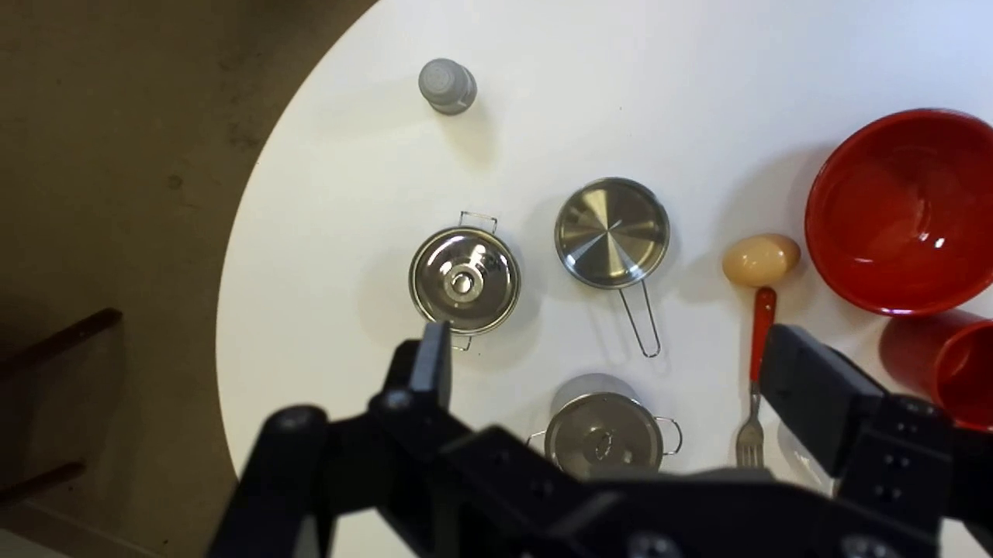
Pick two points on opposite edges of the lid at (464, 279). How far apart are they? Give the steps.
Real size ≈ 10.1 cm
Endpoints: (416, 254), (514, 305)
Size in the image = sqrt((514 - 416)^2 + (305 - 254)^2) = 110 px
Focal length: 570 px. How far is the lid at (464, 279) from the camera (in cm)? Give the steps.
Depth = focal length * real size / size in the image = 570 * 10.1 / 110 = 52.3 cm
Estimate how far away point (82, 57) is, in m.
1.433
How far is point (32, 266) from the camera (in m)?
1.553
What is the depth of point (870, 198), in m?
0.487
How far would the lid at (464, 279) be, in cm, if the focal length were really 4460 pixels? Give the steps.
Depth = focal length * real size / size in the image = 4460 * 10.1 / 110 = 409.5 cm
